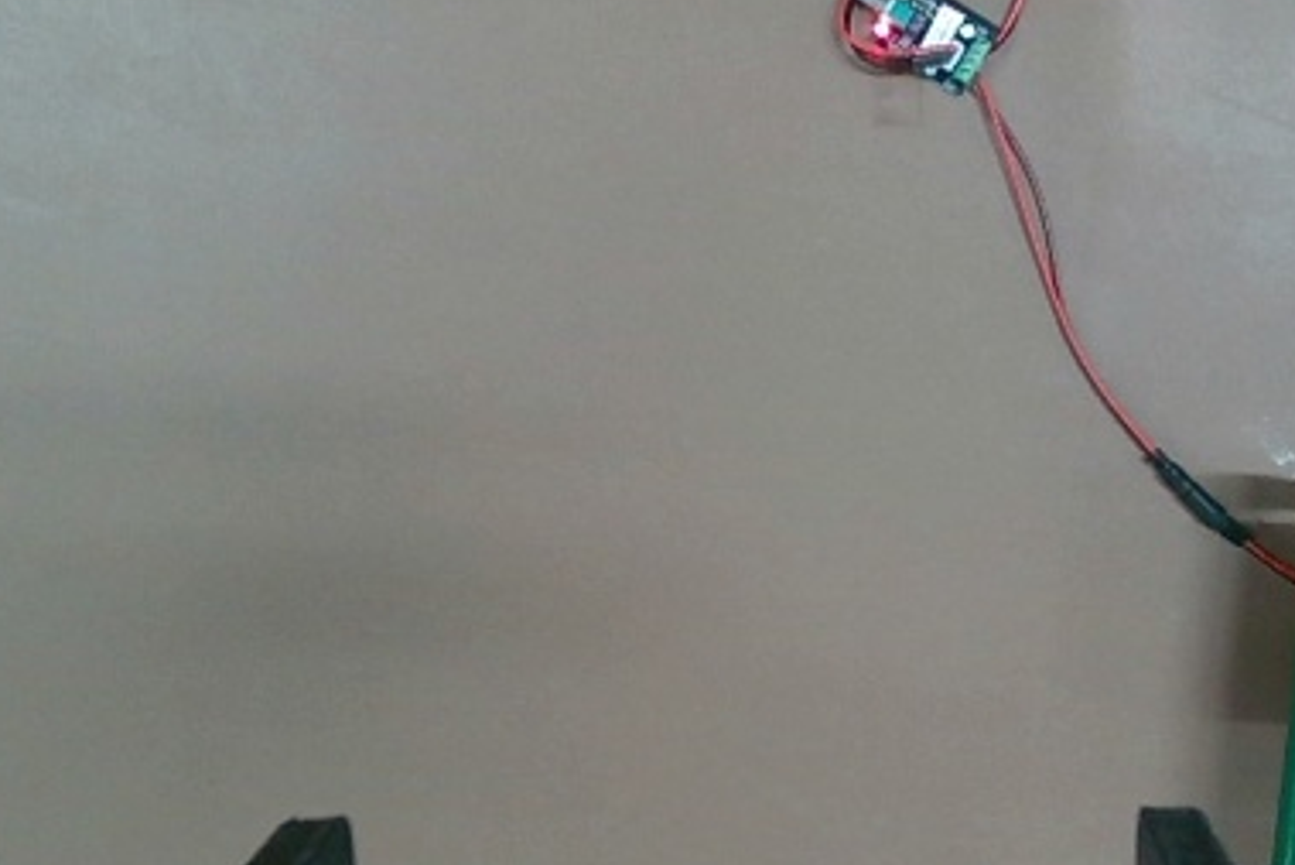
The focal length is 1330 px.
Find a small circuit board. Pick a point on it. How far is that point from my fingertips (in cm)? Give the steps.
Where the fingertips would meet: at (754, 844), depth: about 16.4 cm
Small circuit board: at (920, 22), depth: about 58.3 cm
Forward = object depth - fingertip depth = 58.3 - 16.4 = 41.9 cm
Right of the fingertips: about 4.7 cm
Down from the fingertips: about -20.4 cm
Straight-line distance = sqrt(forward^2 + right^2 + down^2) = sqrt(41.9^2 + 4.7^2 + (-20.4)^2) = 46.8 cm
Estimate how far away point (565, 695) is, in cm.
61.8
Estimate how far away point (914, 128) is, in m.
0.598
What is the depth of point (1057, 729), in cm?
62.4
